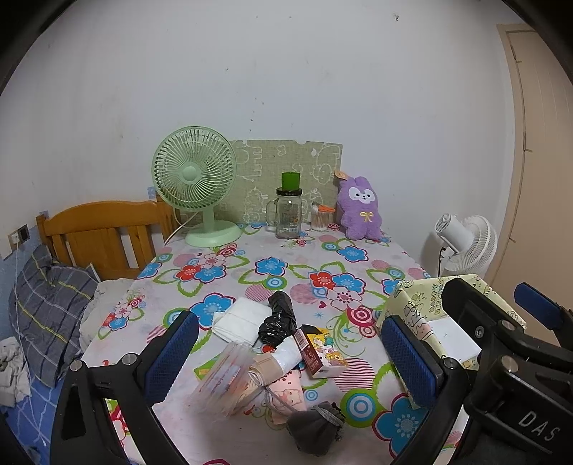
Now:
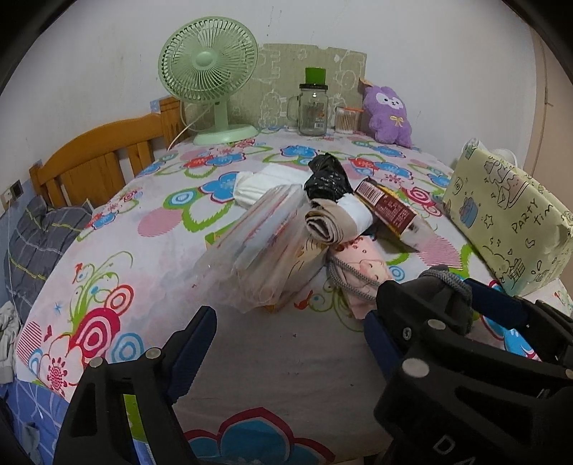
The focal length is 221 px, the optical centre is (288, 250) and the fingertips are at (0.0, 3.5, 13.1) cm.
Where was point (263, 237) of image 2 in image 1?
[223, 385]
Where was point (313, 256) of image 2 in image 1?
[254, 389]
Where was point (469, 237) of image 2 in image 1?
[391, 357]
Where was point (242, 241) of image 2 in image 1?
[212, 388]
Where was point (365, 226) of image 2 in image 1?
[292, 366]
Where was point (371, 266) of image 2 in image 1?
[290, 393]
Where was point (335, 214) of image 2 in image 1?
[265, 369]
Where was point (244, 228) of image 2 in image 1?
[214, 378]
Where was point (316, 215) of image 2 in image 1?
[254, 369]
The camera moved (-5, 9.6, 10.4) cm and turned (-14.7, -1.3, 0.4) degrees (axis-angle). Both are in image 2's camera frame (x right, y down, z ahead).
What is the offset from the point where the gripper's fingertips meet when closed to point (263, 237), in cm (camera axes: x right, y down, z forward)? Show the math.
Match in image 1: (223, 385)
Lens distortion: too large to triangulate
Depth: about 12.0 cm
Right of the camera = (x - centre x) * depth / focal length = (263 - 288) * 12.0 / 221 = -1.4 cm
Down from the camera = (y - centre y) * depth / focal length = (237 - 250) * 12.0 / 221 = -0.7 cm
From the fingertips = (right, down, depth) - fingertips = (-1.4, -0.7, 12.0) - (0.0, 3.5, 13.1) = (-1.4, -4.2, -1.1) cm
If I closed now, would that point be between the fingertips? no
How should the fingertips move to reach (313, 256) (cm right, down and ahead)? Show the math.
Match in image 1: (254, 389)
Lens distortion: too large to triangulate
Depth: about 14.0 cm
Right of the camera = (x - centre x) * depth / focal length = (313 - 288) * 14.0 / 221 = 1.6 cm
Down from the camera = (y - centre y) * depth / focal length = (256 - 250) * 14.0 / 221 = 0.4 cm
From the fingertips = (right, down, depth) - fingertips = (1.6, 0.4, 14.0) - (0.0, 3.5, 13.1) = (1.6, -3.1, 0.9) cm
If I closed now, would that point be between the fingertips? no
